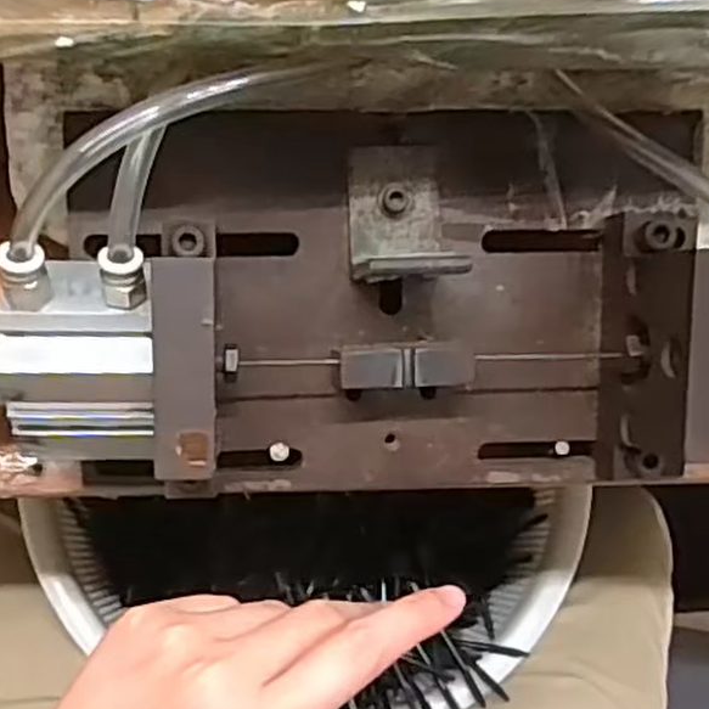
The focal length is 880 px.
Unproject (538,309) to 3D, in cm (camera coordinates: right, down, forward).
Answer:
(7.3, -1.6, 36.3)

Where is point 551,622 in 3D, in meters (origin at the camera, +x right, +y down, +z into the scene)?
(0.123, 0.170, 0.546)

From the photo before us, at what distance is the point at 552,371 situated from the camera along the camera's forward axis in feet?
1.198

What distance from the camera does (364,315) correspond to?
0.351 metres

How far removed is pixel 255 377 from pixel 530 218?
0.125 metres

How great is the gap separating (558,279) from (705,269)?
0.074 meters

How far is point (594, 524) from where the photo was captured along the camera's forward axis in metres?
0.569

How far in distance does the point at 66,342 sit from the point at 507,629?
1.223ft

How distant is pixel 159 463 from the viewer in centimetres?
27.4

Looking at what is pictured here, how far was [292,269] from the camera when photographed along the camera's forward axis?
0.347 meters

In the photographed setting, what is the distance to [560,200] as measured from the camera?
361mm

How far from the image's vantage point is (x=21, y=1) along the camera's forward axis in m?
0.253

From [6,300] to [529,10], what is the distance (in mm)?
183

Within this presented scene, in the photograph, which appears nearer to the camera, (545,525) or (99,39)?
(99,39)

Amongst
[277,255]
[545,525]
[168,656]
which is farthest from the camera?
[545,525]

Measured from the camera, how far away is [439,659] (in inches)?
20.76

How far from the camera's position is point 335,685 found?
9.69 inches

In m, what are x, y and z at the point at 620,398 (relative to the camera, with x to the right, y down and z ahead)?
(0.102, 0.019, 0.347)

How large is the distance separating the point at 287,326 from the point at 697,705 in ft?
3.043

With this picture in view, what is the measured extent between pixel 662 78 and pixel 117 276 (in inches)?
9.40

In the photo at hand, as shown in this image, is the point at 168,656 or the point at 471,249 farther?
the point at 471,249

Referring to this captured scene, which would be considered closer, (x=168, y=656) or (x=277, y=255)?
(x=168, y=656)

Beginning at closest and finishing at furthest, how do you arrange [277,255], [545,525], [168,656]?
1. [168,656]
2. [277,255]
3. [545,525]
